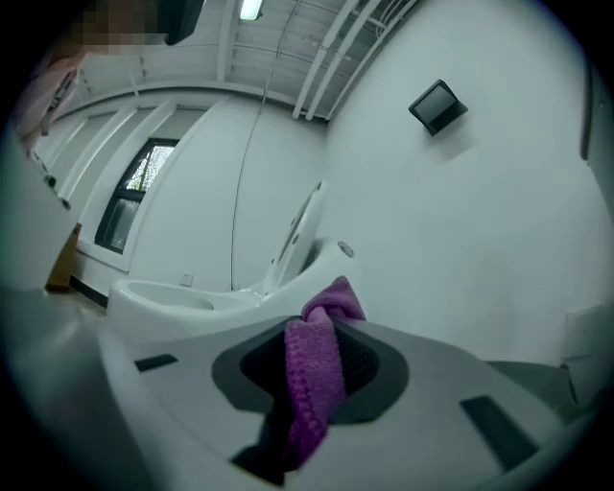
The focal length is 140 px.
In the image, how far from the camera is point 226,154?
1.13 m

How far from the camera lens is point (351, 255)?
1.089 feet

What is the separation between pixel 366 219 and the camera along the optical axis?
70.3cm

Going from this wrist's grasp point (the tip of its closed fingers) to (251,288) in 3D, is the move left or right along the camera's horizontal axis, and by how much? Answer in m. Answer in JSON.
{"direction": "left", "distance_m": 0.232}

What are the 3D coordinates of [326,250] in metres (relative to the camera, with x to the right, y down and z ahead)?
(0.032, 0.017, 0.306)

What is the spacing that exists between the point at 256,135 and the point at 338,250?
5.542 feet

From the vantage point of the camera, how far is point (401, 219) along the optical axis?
0.50 metres

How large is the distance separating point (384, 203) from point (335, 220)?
0.45 meters

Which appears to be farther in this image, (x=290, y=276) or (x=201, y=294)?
(x=201, y=294)

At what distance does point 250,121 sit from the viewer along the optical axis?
135.0cm

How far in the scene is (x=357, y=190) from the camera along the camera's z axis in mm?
827

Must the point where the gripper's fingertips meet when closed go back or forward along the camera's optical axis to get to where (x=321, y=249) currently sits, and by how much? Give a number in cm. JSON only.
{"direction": "forward", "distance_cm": 20.6}

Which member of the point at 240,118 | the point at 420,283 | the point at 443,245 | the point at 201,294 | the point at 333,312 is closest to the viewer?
the point at 333,312

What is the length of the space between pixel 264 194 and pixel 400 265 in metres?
1.12

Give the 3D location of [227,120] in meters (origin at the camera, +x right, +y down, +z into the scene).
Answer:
(-0.975, -1.429, 1.241)

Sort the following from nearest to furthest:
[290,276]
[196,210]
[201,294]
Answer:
[290,276] → [201,294] → [196,210]

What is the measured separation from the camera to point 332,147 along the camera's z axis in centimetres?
140.0

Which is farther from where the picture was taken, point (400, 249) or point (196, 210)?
point (196, 210)

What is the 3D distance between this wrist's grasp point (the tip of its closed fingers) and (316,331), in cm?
2.8

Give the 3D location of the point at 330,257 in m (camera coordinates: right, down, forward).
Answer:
(0.039, 0.030, 0.292)

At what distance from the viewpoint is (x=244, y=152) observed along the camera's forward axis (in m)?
1.20

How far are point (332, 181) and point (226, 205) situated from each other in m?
0.91

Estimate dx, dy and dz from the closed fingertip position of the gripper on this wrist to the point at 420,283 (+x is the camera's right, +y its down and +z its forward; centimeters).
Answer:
(34.4, 7.3, 27.0)

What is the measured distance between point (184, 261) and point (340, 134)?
5.777 feet

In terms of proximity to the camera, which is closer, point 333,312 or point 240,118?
point 333,312

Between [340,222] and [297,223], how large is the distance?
451mm

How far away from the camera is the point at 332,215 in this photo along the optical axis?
3.549ft
